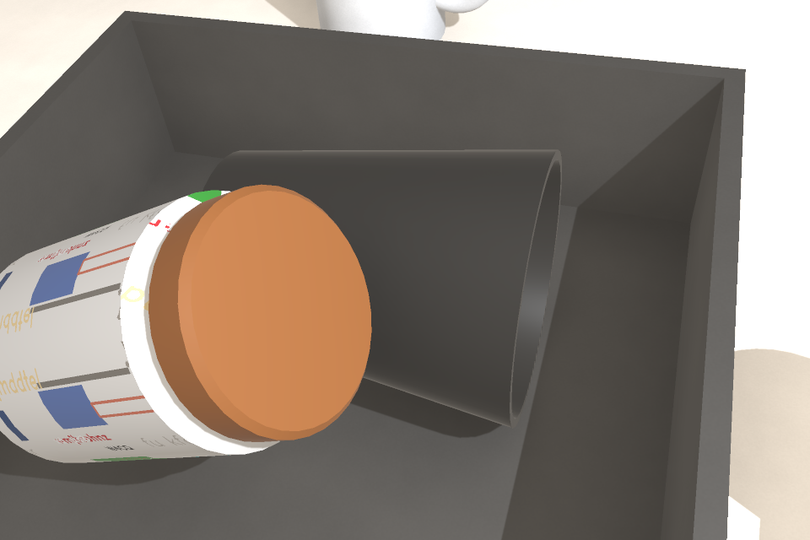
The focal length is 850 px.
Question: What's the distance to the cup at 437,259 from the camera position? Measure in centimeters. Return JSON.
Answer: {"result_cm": 24.6}

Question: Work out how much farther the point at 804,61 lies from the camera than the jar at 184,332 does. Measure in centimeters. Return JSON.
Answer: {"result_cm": 25.7}

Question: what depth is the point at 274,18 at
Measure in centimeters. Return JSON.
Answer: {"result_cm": 51.2}

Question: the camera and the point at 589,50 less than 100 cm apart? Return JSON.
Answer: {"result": true}

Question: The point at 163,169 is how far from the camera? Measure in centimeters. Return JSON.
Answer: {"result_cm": 41.3}

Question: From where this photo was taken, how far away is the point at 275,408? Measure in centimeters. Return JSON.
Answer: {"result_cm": 20.0}

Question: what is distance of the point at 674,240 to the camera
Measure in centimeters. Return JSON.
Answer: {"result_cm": 35.6}

